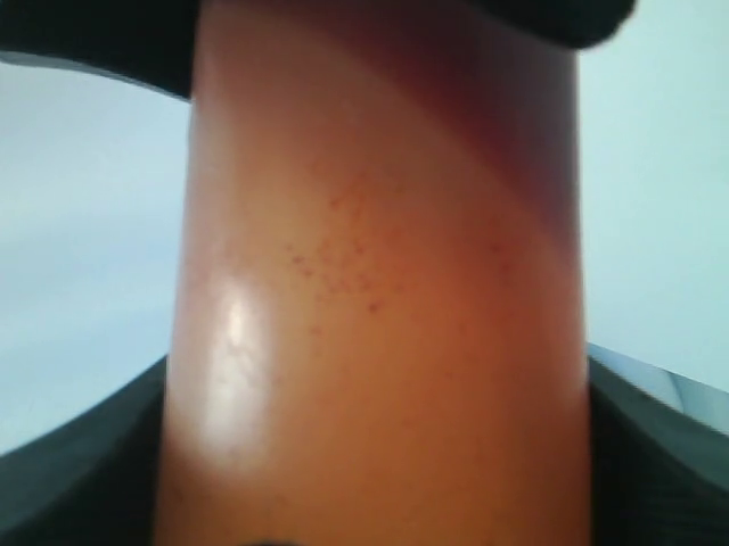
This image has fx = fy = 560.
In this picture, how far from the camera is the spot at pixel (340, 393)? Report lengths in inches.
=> 2.8 inches.
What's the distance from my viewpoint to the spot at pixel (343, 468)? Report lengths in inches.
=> 2.7 inches.
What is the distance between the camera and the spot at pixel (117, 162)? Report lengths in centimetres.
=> 53.0 centimetres.
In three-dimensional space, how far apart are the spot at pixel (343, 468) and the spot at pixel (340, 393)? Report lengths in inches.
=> 0.4 inches.
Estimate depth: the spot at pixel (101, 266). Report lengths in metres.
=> 0.541 metres.
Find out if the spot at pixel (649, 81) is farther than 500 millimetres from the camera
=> Nope.
